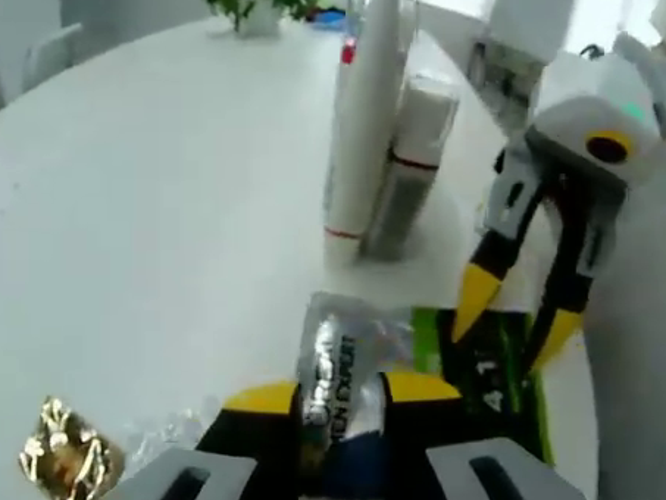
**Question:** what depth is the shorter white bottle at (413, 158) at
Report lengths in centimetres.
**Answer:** 15.7 centimetres

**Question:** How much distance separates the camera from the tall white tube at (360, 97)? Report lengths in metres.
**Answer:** 0.123 metres

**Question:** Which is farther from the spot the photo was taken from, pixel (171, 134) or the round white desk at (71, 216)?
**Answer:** pixel (171, 134)

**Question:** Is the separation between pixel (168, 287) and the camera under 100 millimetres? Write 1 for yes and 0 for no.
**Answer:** 0

